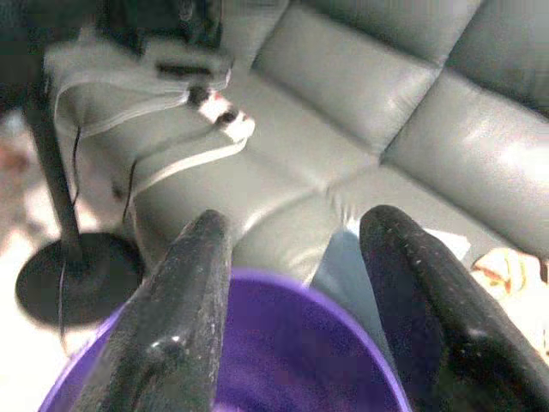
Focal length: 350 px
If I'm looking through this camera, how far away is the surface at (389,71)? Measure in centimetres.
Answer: 91.8 cm
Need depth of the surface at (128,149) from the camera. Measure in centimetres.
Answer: 77.5 cm
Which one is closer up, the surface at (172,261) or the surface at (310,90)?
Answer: The surface at (172,261)
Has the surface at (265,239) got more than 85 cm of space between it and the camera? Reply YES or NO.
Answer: NO
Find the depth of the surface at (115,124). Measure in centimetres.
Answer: 80.9 cm
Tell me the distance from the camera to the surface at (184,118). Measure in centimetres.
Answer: 83.4 cm
